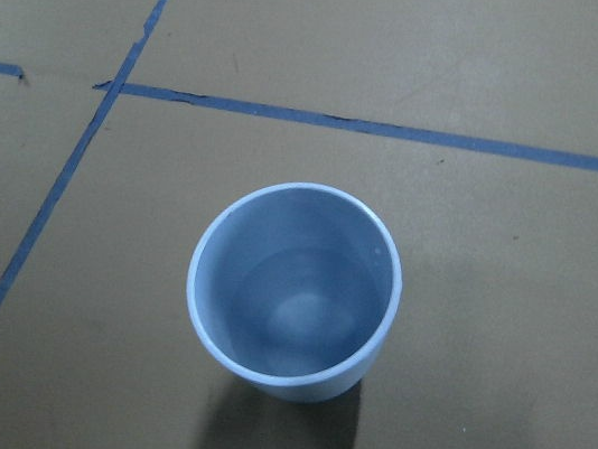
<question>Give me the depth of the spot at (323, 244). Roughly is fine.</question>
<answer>about 9 inches</answer>
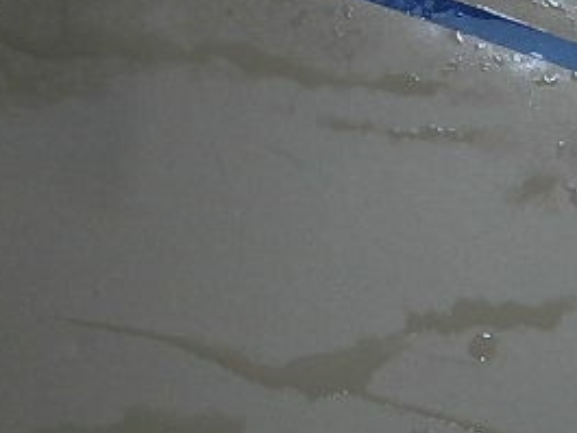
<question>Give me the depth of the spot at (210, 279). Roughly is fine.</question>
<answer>about 12 inches</answer>
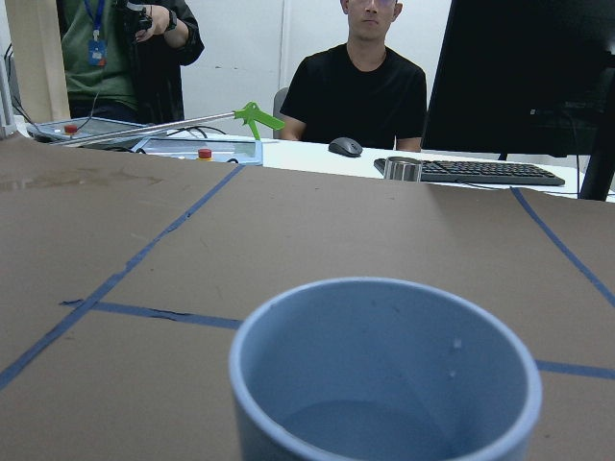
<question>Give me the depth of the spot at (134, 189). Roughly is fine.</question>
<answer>about 21 inches</answer>
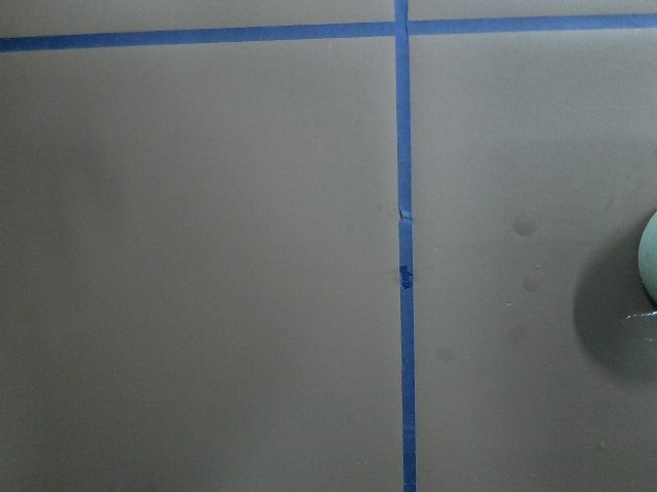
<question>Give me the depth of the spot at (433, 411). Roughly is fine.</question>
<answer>about 15 inches</answer>
